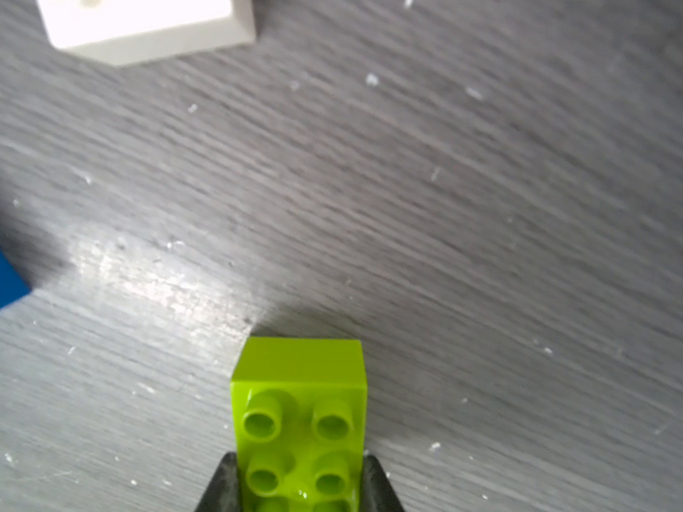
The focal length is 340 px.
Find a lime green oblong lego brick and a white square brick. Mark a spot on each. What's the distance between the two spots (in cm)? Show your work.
Lime green oblong lego brick: pixel (297, 379), depth ≈ 7.7 cm
White square brick: pixel (121, 18), depth ≈ 5.6 cm
Gap across the image ≈ 6.7 cm
Depth gap = 7.7 - 5.6 = 2.1 cm
Straight-line distance = √(gap across the image² + depth gap²) = √(6.7² + 2.1²) = 7.0 cm
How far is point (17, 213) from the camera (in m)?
0.088
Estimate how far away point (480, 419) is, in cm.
9.9
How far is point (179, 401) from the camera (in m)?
0.105
